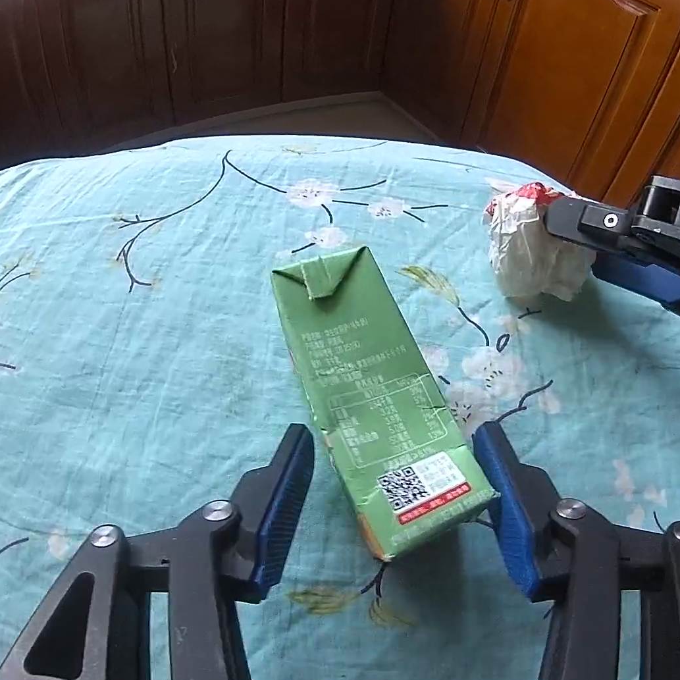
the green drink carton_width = 3.4 centimetres
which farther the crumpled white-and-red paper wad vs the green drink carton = the crumpled white-and-red paper wad
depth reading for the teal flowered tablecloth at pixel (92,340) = 13.8 centimetres
